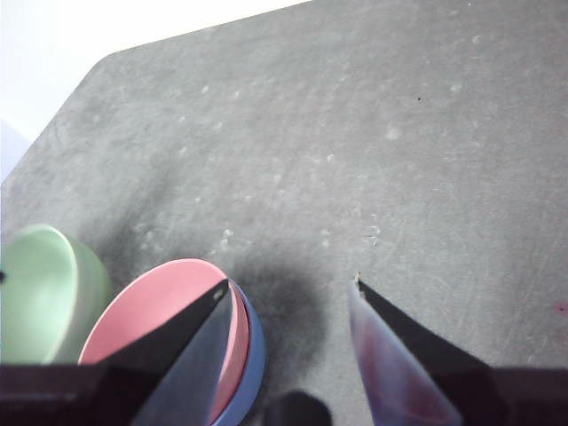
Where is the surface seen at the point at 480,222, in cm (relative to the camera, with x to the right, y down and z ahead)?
(16.6, 0.9, 35.2)

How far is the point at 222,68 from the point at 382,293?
1.668 ft

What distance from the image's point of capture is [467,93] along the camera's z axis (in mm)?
440

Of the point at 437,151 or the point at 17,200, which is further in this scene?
the point at 17,200

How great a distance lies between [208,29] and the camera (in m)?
0.80

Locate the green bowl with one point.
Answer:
(40,294)

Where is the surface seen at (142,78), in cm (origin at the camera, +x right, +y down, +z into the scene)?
(-29.5, -26.5, 79.7)

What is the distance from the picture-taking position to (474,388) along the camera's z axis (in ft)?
0.20

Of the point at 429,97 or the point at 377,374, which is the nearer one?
the point at 377,374

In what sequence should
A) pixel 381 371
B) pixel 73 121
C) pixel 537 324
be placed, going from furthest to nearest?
pixel 73 121 > pixel 537 324 > pixel 381 371

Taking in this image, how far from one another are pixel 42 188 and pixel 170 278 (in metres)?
0.49

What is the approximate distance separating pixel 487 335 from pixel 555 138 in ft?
0.65

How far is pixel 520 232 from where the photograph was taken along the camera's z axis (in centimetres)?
33.4

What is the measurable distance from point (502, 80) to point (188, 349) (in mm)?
457

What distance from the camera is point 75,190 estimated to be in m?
0.66

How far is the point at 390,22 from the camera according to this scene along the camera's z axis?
573 millimetres

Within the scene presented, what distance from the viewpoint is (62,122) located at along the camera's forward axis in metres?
0.83

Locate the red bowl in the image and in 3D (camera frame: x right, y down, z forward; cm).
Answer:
(164,306), at (-11.7, 8.8, 37.1)

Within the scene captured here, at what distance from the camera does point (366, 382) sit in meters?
0.11
